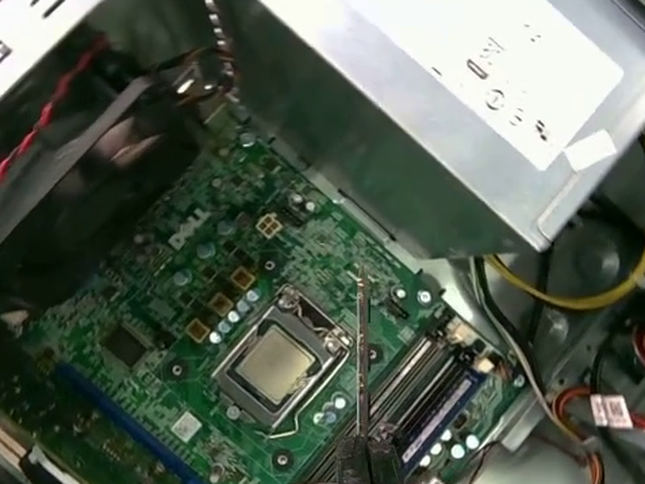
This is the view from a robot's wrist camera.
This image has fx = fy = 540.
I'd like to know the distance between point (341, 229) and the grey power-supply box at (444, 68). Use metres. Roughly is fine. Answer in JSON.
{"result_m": 0.15}
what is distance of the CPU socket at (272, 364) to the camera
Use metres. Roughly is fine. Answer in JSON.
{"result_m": 0.29}
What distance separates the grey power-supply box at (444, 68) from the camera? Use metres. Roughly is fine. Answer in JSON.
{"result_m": 0.16}
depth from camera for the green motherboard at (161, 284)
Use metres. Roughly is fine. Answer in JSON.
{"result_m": 0.29}
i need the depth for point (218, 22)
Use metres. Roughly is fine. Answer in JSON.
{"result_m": 0.20}
